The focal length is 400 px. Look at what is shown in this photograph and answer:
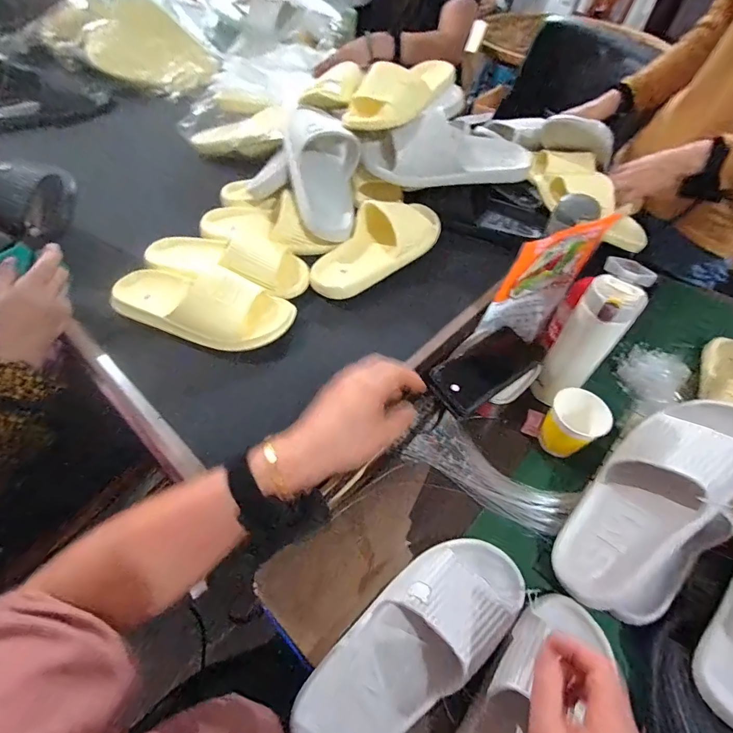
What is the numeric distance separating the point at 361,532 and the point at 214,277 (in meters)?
0.369

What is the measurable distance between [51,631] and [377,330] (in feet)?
1.438

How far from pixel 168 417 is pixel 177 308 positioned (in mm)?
139

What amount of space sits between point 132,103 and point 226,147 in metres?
0.375

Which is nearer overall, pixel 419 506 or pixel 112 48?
pixel 419 506

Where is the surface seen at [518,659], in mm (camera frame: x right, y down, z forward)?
(144, 277, 381)

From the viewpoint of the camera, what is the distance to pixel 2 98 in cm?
84.2

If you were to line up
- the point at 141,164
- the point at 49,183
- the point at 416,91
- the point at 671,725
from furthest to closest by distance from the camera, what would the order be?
1. the point at 141,164
2. the point at 416,91
3. the point at 49,183
4. the point at 671,725

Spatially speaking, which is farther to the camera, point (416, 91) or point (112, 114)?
point (112, 114)

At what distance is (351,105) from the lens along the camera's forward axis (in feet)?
2.203

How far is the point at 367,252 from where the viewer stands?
0.627 m

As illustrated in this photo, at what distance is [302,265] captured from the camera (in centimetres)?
61.5

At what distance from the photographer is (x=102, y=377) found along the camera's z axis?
0.495 metres

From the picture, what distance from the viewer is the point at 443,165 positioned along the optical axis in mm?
647

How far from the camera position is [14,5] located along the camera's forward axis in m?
1.046

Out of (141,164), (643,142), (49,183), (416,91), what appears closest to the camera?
(49,183)

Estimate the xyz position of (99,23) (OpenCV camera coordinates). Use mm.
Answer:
(-637, -819, 961)

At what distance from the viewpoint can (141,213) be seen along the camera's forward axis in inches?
42.80

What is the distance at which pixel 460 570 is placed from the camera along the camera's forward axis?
1.416 feet

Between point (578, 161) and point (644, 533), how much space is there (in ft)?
2.157

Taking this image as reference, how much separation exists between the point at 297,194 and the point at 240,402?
13.32 inches

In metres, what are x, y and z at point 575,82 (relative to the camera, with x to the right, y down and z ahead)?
(0.572, -0.777, 1.102)

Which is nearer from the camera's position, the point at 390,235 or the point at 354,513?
the point at 354,513
